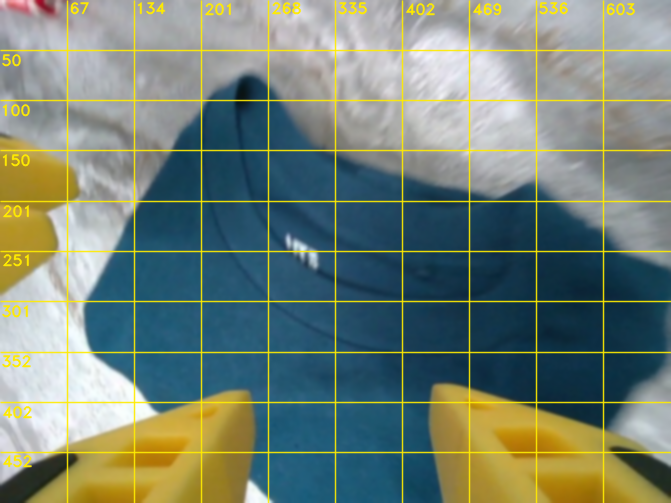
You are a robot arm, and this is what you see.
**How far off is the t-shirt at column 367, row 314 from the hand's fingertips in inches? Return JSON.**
{"answer_in": 3.3}

